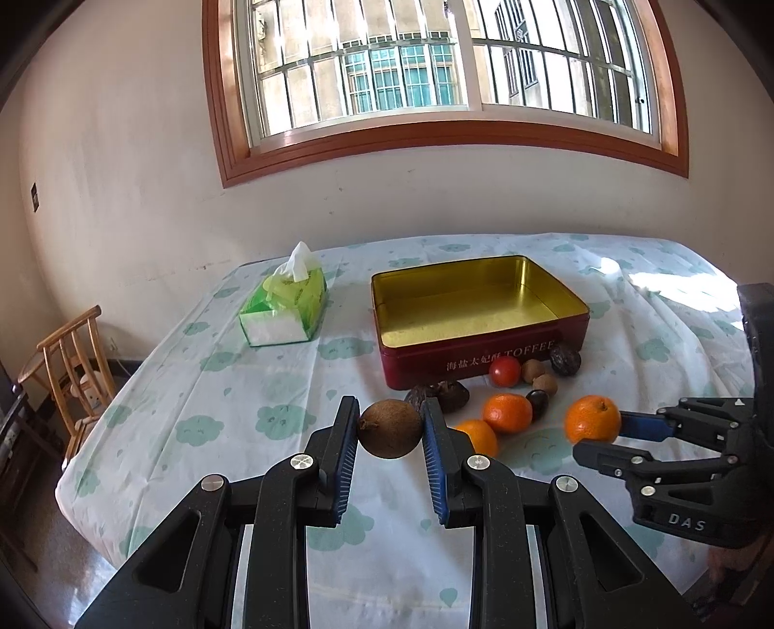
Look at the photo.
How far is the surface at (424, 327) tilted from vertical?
89 degrees.
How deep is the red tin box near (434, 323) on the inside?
4.7 cm.
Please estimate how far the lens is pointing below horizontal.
31 degrees.
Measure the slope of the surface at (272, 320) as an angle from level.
82 degrees.
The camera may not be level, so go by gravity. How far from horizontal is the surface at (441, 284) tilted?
87 degrees.
